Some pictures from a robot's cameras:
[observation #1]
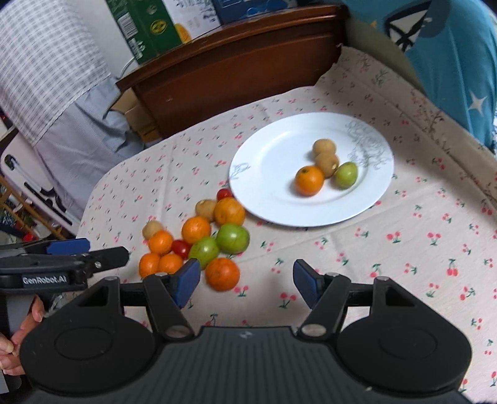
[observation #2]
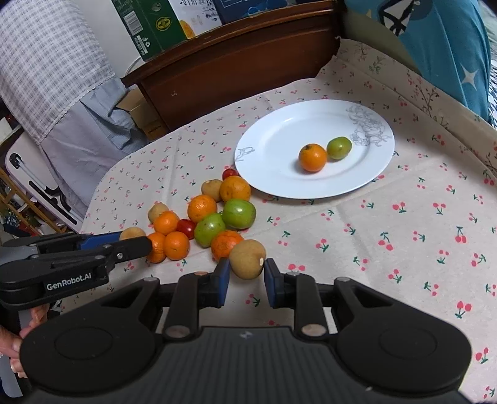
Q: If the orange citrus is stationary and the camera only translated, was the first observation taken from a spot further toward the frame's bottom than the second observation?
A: no
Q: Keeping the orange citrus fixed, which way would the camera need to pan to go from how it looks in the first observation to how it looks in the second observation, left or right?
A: left
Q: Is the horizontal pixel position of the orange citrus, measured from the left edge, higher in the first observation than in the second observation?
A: no
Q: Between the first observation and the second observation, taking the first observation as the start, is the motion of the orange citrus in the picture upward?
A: yes
